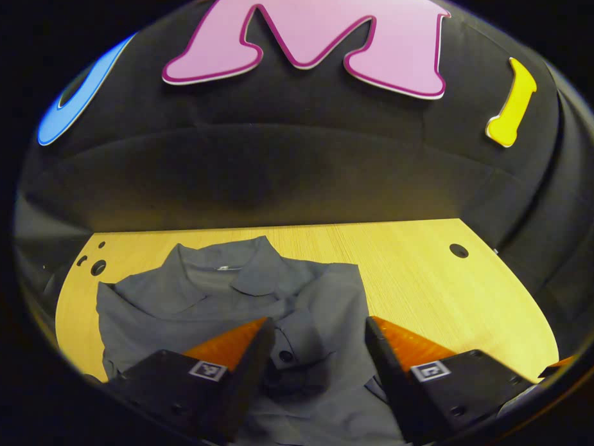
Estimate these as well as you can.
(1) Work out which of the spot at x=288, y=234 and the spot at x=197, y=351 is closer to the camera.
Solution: The spot at x=197, y=351
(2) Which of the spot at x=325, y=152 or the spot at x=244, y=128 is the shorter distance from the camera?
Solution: The spot at x=244, y=128
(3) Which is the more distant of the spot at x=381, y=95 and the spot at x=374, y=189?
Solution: The spot at x=374, y=189
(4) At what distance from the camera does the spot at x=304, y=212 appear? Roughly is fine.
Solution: 37 cm
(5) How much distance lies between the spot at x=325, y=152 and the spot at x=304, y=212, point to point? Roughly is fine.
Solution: 14 cm
